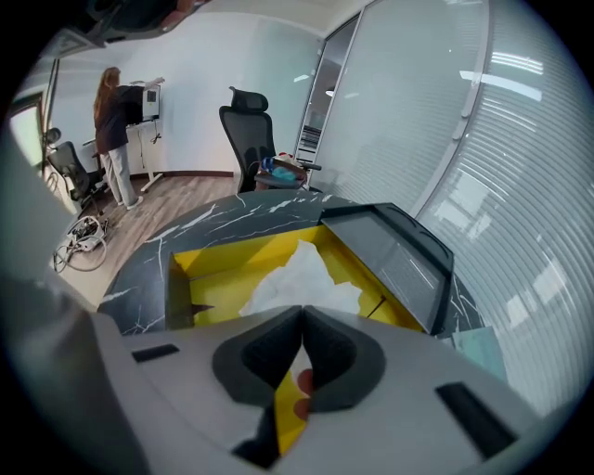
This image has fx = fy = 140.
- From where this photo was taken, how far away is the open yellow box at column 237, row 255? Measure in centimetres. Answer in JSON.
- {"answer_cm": 16.2}
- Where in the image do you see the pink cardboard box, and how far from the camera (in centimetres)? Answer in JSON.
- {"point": null, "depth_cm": null}
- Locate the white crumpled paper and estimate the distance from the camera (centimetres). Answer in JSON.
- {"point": [302, 279], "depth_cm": 12.9}
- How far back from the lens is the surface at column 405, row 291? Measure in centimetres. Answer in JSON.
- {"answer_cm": 14.2}
